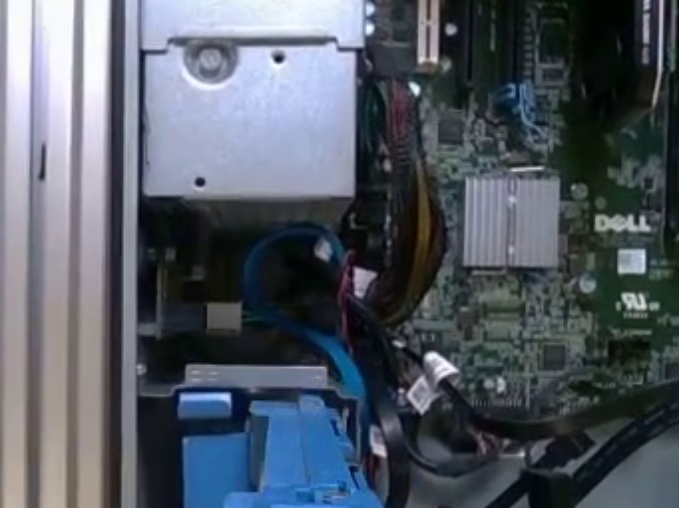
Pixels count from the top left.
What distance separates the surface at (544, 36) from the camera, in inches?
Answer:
15.4 in or so.
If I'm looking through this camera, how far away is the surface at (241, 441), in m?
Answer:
0.236 m or so.
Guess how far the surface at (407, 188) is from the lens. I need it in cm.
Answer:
The camera is 30.8 cm from the surface at (407, 188).
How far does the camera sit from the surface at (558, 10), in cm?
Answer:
The camera is 39.2 cm from the surface at (558, 10).
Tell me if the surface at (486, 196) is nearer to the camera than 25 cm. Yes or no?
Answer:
no
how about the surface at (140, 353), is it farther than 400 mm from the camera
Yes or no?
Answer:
no
